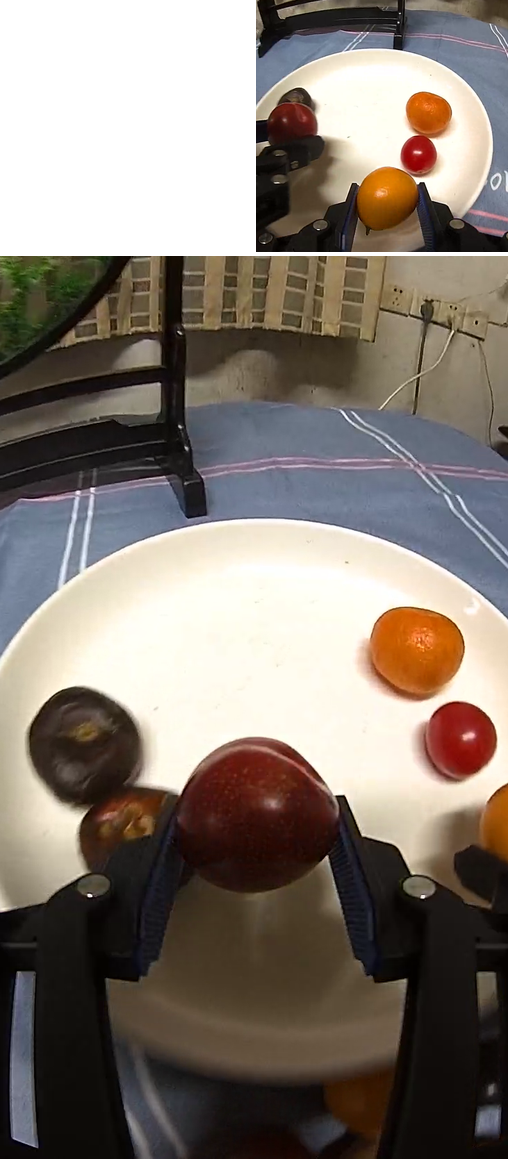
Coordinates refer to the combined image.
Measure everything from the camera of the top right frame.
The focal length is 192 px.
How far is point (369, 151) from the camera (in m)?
0.183
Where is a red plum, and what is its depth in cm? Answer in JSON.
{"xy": [292, 121], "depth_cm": 12.1}
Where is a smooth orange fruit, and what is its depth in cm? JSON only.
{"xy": [387, 198], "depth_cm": 9.6}
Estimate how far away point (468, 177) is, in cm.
14.3
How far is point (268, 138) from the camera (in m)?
0.127
